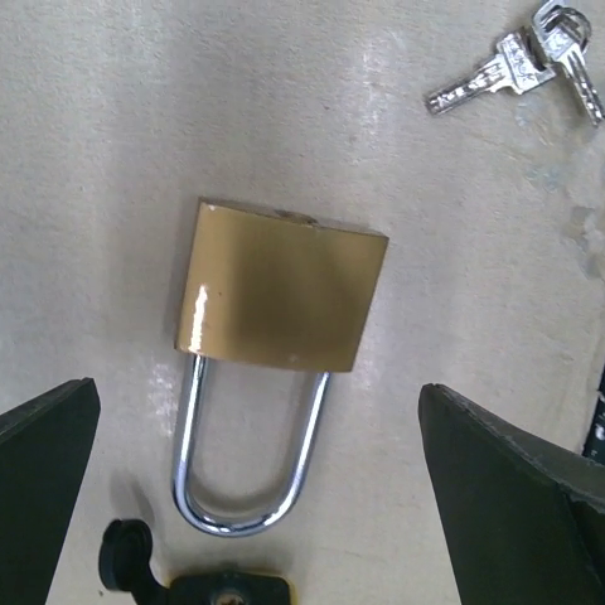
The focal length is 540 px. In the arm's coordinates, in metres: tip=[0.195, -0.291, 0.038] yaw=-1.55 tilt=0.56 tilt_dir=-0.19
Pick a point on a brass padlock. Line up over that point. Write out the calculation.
Brass padlock: pixel (282, 265)
Where the gripper would land: (252, 375)
Gap right in the image ≈ 0.009 m
Gap up in the image ≈ 0.034 m
Image right, in the arm's axes = (cos(yaw), sin(yaw)) = (cos(-1.55), sin(-1.55)) = (0.021, -1.000)
Image up, in the arm's axes = (-sin(yaw), cos(yaw)) = (1.000, 0.021)
Move = gap right · image right + gap up · image up = 0.009 · (0.021, -1.000) + 0.034 · (1.000, 0.021) = (0.034, -0.008) m
Goal = tip + move = (0.195, -0.291) + (0.034, -0.008) = (0.229, -0.299) m
Distance to move = √(0.034² + (-0.008)²) = 0.035 m
Lined up to begin with (within 0.02 m)? 0.035 ≥ 0.02, so no
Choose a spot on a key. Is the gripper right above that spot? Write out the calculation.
Key: pixel (509, 69)
Where the gripper would land: (252, 375)
Gap right in the image ≈ 0.079 m
Gap up in the image ≈ 0.088 m
Image right, in the arm's axes = (cos(yaw), sin(yaw)) = (cos(-1.55), sin(-1.55)) = (0.021, -1.000)
Image up, in the arm's axes = (-sin(yaw), cos(yaw)) = (1.000, 0.021)
Move = gap right · image right + gap up · image up = 0.079 · (0.021, -1.000) + 0.088 · (1.000, 0.021) = (0.090, -0.077) m
Goal = tip + move = (0.195, -0.291) + (0.090, -0.077) = (0.285, -0.368) m
Distance to move = √(0.090² + (-0.077)²) = 0.118 m
Lined up (within 0.02 m)? 0.118 ≥ 0.02, so no
